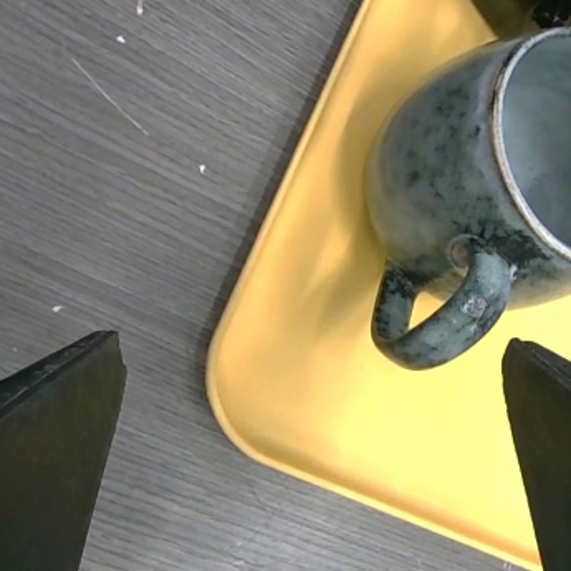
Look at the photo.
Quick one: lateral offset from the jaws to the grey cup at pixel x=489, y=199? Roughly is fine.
5 cm right
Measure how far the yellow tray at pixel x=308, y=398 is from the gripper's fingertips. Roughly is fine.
about 10 cm
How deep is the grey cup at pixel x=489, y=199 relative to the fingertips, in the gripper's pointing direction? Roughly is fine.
about 6 cm
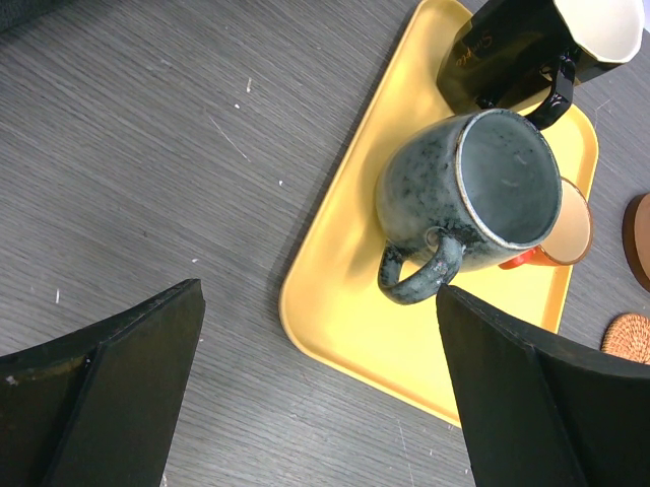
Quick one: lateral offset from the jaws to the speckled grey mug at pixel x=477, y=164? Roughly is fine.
11 cm right
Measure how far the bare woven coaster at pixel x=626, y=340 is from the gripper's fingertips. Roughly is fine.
about 36 cm
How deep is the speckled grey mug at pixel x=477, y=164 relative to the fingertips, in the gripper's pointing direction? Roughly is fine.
about 13 cm
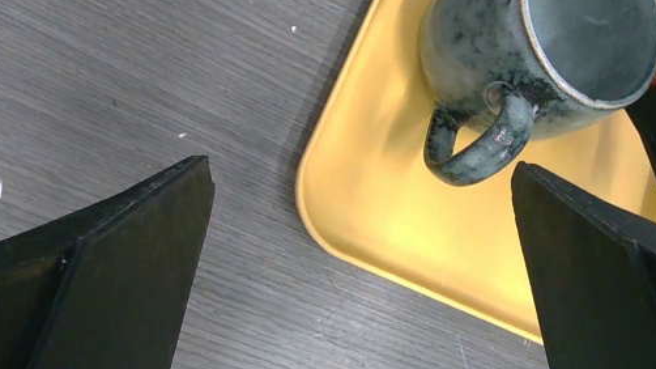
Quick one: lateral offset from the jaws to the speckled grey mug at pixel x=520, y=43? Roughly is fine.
6 cm right
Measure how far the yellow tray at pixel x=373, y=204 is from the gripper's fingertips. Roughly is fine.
about 10 cm
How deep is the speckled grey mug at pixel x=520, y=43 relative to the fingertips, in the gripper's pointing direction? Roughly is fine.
about 6 cm
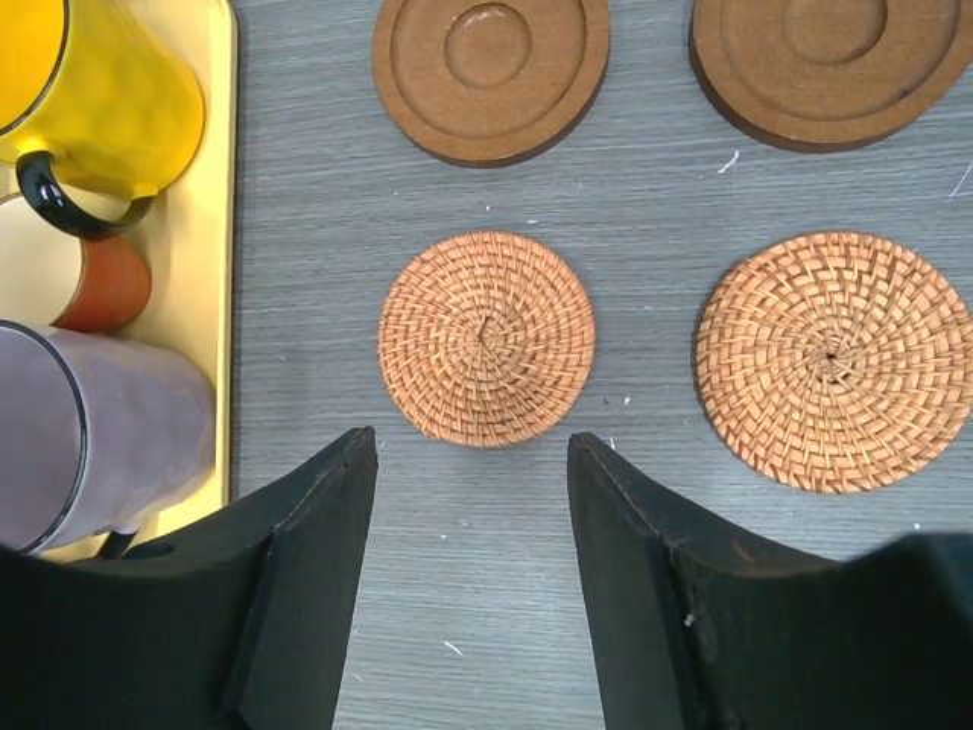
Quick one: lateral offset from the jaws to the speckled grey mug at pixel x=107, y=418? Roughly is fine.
13 cm left
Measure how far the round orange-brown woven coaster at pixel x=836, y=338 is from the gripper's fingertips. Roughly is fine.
about 18 cm
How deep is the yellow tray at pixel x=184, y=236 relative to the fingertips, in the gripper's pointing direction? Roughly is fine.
about 16 cm
